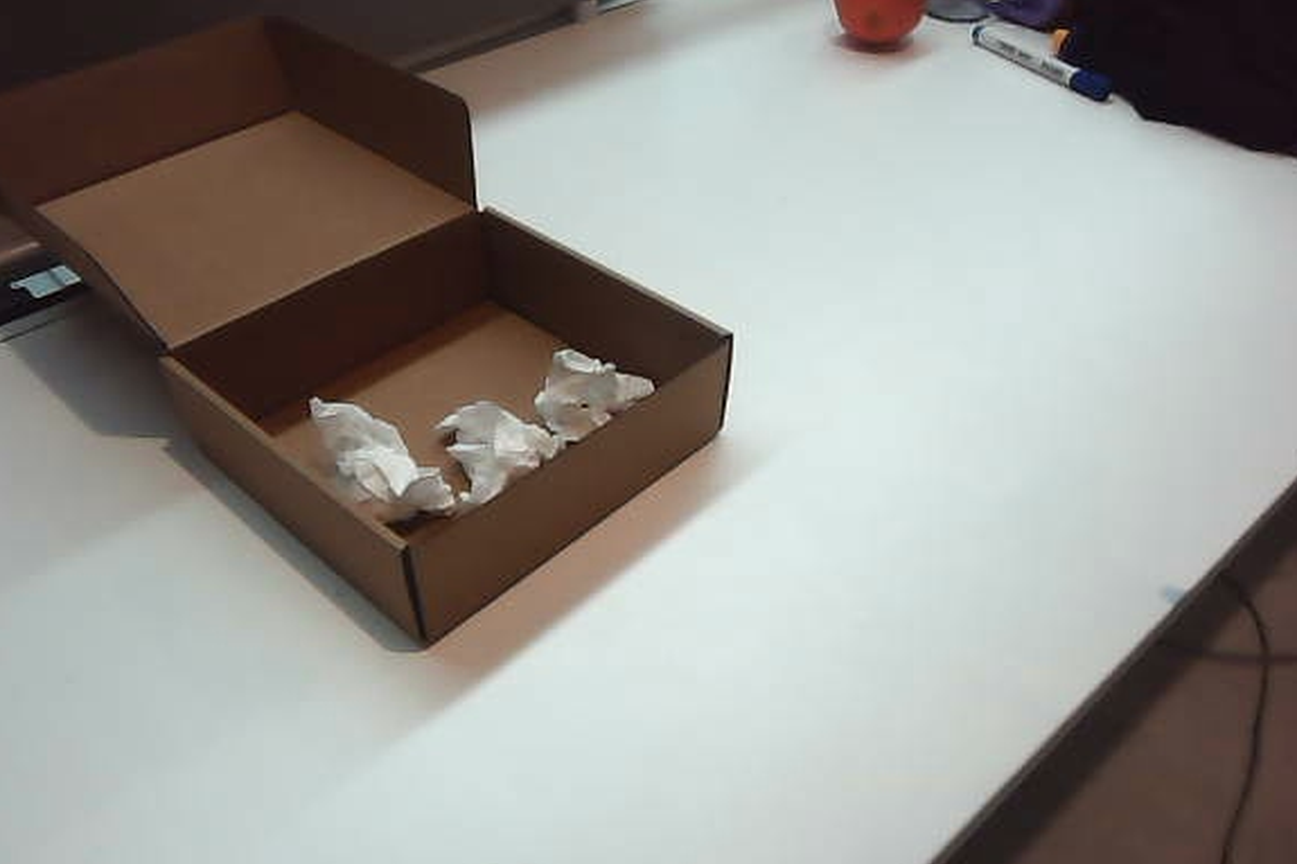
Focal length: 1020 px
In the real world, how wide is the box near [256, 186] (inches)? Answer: 9.0 inches
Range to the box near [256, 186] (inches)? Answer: 23.7 inches
